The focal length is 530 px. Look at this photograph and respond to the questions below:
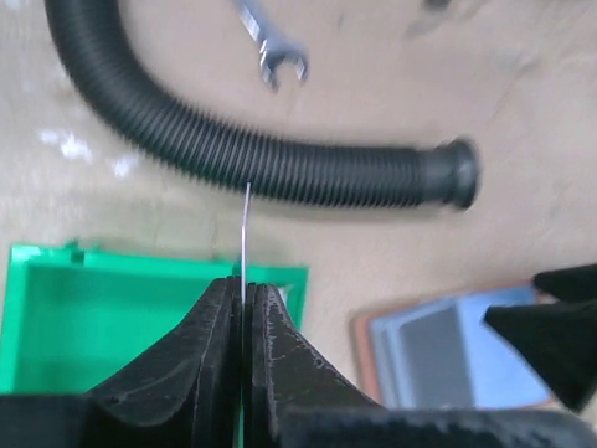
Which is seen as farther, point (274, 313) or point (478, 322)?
point (478, 322)

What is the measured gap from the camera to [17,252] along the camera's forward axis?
0.932ft

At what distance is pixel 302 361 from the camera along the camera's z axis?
87 millimetres

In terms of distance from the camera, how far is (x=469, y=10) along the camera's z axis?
429 millimetres

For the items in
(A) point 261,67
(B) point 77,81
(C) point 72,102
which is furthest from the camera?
(A) point 261,67

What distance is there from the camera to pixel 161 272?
0.30m

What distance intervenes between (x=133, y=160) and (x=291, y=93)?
0.12 meters

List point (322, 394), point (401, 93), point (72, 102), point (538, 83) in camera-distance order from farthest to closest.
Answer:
1. point (538, 83)
2. point (401, 93)
3. point (72, 102)
4. point (322, 394)

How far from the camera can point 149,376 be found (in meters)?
0.08

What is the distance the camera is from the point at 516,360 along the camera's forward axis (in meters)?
0.43

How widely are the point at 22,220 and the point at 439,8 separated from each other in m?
0.35

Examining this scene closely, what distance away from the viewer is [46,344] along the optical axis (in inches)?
13.92

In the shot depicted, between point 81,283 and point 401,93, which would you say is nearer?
point 81,283

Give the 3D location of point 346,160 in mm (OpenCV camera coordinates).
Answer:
(32, -43, 358)

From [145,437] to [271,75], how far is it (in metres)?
0.37

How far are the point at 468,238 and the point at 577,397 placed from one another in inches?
5.77

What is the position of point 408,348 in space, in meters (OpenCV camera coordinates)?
(0.080, 0.090, 0.394)

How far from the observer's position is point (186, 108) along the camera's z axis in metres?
0.34

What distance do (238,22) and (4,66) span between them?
0.539ft

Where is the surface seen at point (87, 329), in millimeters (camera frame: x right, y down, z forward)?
(-144, 72, 360)

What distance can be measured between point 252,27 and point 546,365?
0.978ft

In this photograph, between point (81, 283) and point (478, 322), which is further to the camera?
point (478, 322)

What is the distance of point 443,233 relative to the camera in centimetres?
42.7
